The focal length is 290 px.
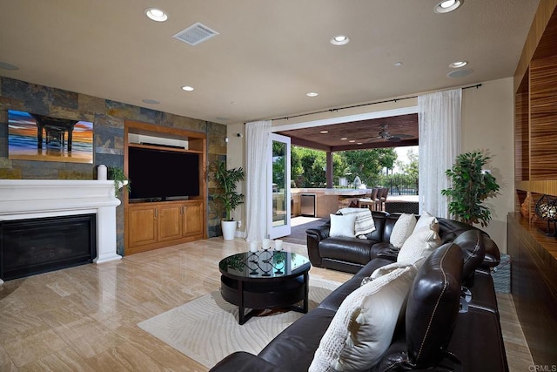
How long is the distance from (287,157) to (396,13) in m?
4.80

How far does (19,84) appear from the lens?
4.02m

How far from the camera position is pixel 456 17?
2424 millimetres

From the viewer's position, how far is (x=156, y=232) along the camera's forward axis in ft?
18.4

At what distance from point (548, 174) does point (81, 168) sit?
5.81 metres

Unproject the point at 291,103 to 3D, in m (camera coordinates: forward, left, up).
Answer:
(5.04, -0.22, 1.42)

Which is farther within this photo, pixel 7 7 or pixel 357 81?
pixel 357 81

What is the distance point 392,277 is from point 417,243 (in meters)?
1.53

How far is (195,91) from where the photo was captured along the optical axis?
439cm

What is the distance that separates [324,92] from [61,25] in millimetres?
3189

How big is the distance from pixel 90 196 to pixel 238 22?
3.67m

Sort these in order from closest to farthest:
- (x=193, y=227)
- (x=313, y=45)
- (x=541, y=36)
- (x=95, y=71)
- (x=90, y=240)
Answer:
(x=541, y=36), (x=313, y=45), (x=95, y=71), (x=90, y=240), (x=193, y=227)

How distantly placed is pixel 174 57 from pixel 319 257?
10.6 feet

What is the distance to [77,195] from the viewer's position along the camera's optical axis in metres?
4.44

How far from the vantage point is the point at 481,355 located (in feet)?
3.65

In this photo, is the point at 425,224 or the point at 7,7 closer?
the point at 7,7

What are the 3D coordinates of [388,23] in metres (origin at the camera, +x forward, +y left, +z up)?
(2.51, -0.94, 1.38)

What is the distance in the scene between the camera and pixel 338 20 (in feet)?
8.05

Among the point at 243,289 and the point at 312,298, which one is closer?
the point at 243,289

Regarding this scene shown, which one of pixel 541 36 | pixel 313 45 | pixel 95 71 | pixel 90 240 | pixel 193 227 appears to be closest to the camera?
pixel 541 36

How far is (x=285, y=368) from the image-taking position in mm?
1317

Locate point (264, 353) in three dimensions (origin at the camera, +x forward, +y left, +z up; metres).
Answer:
(1.47, 0.07, -0.84)

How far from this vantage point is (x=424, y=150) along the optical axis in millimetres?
4312
